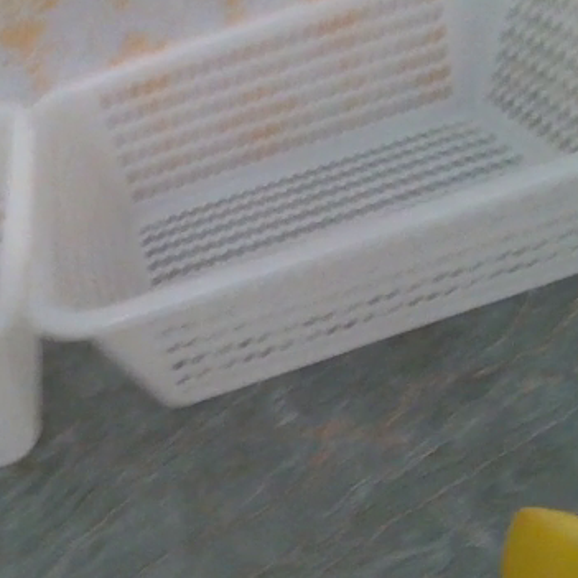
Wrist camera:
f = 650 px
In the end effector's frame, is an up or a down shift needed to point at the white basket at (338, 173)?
Down.

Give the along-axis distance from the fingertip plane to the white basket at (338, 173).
Approximately 14.9 in.

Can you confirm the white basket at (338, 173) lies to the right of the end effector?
Yes.

